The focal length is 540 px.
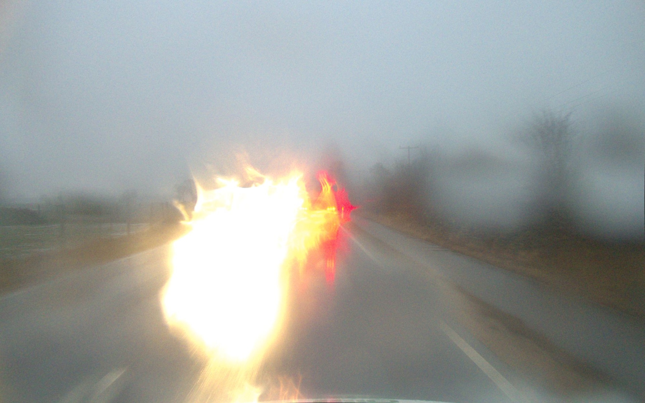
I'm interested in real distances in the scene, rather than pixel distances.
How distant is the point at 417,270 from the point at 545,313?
4.89 meters

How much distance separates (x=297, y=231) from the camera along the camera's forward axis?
21.1 meters

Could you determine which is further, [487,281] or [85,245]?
[85,245]

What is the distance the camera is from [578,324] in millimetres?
7537

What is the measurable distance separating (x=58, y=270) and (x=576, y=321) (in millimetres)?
11700

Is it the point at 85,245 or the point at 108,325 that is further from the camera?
the point at 85,245

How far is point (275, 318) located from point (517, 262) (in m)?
9.59

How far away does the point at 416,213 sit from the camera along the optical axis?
35.4m

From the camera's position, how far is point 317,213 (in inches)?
829

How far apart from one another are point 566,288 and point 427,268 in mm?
3550

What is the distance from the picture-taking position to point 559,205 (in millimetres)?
15524

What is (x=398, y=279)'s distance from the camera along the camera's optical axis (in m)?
10.6

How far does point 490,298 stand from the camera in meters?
9.44

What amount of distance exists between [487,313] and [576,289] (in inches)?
133

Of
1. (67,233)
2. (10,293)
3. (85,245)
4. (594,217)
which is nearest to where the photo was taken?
(10,293)

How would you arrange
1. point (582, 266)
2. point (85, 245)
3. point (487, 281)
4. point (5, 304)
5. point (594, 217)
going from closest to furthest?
point (5, 304) < point (487, 281) < point (582, 266) < point (594, 217) < point (85, 245)

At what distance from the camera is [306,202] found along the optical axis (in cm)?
2110

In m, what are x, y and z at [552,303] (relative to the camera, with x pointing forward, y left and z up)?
(8.99, -3.72, -1.66)

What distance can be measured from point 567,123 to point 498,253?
10.2 metres

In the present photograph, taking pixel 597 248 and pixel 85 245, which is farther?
pixel 85 245

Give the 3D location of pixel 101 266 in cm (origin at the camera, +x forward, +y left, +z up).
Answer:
(1323, 551, -159)

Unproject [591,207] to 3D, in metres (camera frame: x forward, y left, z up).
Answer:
(14.86, -7.22, -0.24)

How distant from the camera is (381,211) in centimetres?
5416
